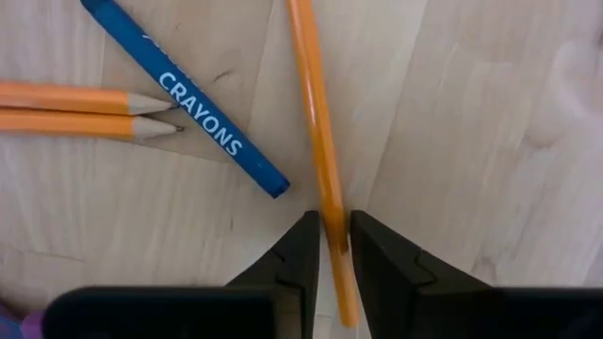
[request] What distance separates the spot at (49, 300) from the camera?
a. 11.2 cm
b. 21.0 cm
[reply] a.
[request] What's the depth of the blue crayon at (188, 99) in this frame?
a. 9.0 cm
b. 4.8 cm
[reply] a.
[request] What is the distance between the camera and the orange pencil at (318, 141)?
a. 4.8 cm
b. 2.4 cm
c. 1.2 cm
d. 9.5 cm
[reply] d.
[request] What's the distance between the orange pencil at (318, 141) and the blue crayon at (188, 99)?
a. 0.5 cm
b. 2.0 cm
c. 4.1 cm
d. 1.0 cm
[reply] c.
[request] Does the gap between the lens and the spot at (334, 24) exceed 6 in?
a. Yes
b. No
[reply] b.
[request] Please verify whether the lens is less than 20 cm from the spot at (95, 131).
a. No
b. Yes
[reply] b.
